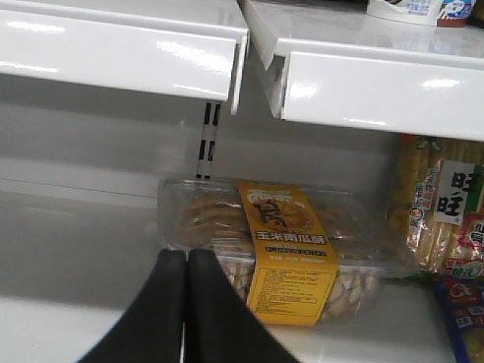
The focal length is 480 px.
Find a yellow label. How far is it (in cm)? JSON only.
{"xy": [297, 258], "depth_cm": 42.6}
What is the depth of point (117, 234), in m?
0.598
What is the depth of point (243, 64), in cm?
22.0
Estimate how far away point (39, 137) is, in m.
0.628
